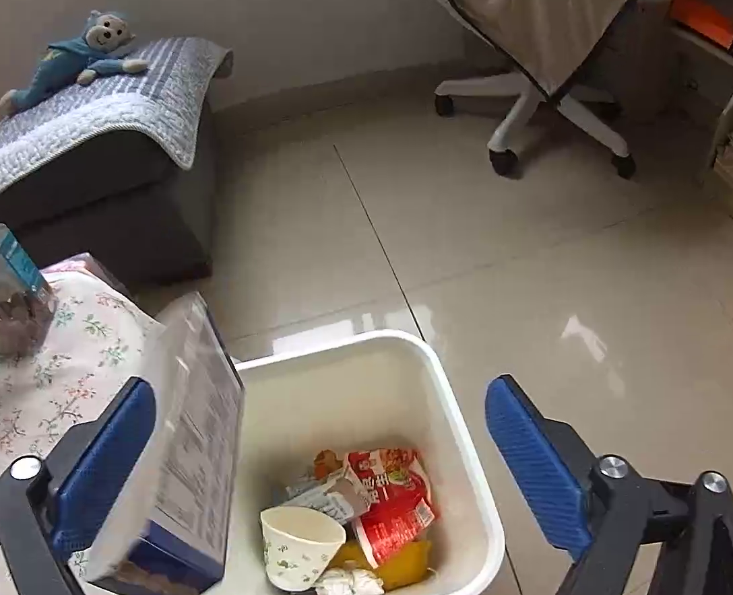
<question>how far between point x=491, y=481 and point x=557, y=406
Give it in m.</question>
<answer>0.146</answer>
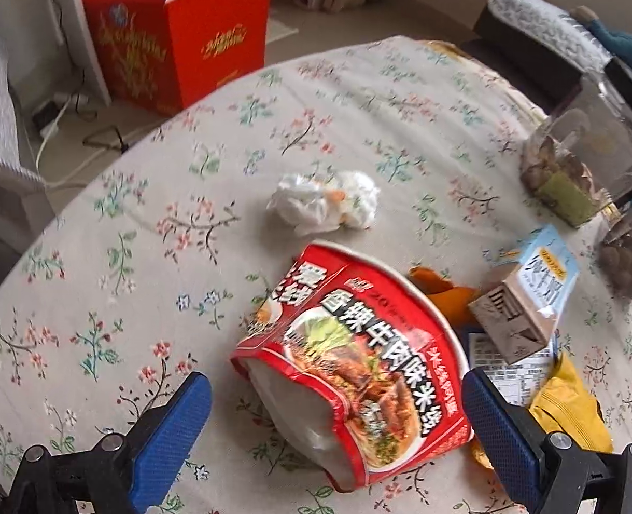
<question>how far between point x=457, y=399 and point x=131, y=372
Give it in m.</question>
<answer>0.183</answer>
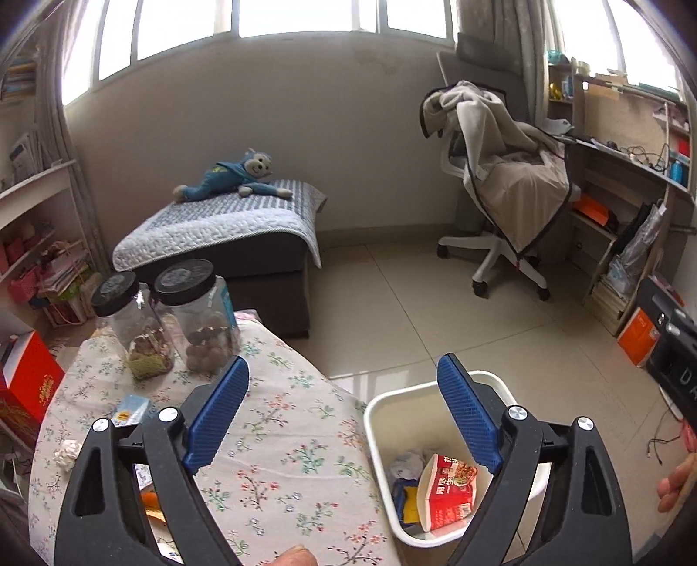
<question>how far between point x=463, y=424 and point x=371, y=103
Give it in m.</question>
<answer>1.232</answer>
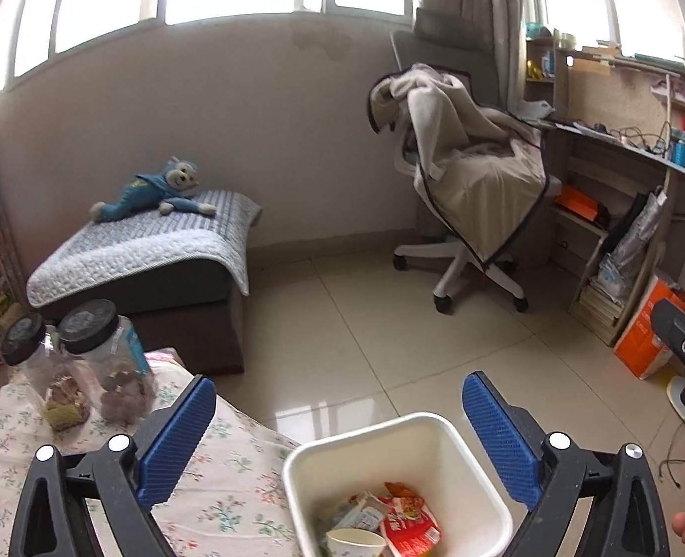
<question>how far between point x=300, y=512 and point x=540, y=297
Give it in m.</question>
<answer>1.227</answer>
